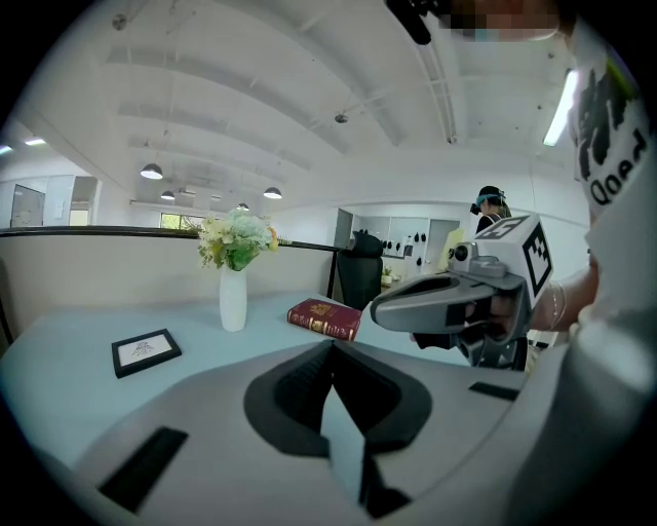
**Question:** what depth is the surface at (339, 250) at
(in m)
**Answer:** 1.054

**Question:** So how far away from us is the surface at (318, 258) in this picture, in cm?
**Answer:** 94.2

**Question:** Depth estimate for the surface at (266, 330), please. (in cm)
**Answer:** 41.7

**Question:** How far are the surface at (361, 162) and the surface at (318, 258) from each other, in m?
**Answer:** 3.603

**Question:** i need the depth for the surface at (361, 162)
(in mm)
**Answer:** 3386

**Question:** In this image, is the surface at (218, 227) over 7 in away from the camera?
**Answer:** yes

